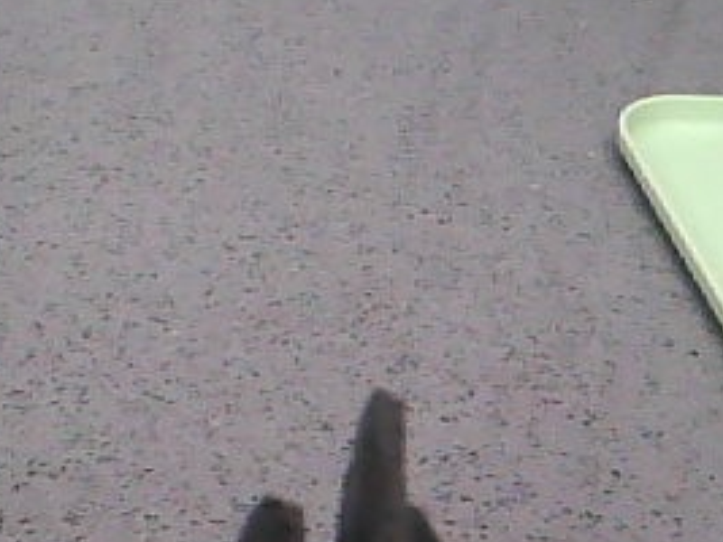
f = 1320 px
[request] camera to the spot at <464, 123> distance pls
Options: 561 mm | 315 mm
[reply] 561 mm
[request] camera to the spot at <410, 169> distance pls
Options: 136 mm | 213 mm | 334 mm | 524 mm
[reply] 524 mm
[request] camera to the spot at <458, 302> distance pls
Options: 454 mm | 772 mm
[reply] 454 mm
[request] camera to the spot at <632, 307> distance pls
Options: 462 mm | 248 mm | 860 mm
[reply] 462 mm
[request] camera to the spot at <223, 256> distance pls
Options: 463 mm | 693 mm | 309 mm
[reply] 463 mm
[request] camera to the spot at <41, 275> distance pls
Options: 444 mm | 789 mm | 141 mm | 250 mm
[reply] 444 mm
